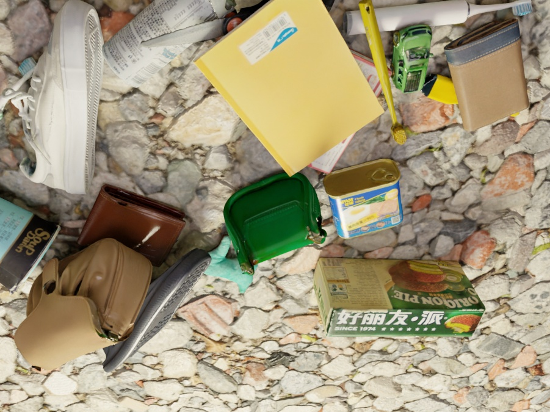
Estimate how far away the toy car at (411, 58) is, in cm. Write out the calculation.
Edge pixels: (413, 25), (409, 92)
True size ≈ 7.9 cm
Size in pixels = √((413 − 409)² + (92 − 25)²) = 67 px
Focal length ≈ 560 px
Depth = focal length × true size / size in pixels = 560 × 7.9 / 67 = 66.0 cm
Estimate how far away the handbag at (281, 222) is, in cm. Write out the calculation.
Edge pixels: (229, 238), (318, 199)
True size ≈ 12.9 cm
Size in pixels = √((318 − 229)² + (238 − 199)²) = 97 px
Depth = focal length × true size / size in pixels = 560 × 12.9 / 97 = 74.5 cm
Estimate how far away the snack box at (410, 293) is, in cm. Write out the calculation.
Edge pixels: (316, 298), (482, 302)
True size ≈ 25.5 cm
Size in pixels = √((482 − 316)² + (302 − 298)²) = 166 px
Depth = focal length × true size / size in pixels = 560 × 25.5 / 166 = 86.0 cm
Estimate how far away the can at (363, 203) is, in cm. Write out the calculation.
Edge pixels: (326, 193), (400, 173)
True size ≈ 10.6 cm
Size in pixels = √((400 − 326)² + (193 − 173)²) = 77 px
Depth = focal length × true size / size in pixels = 560 × 10.6 / 77 = 77.1 cm
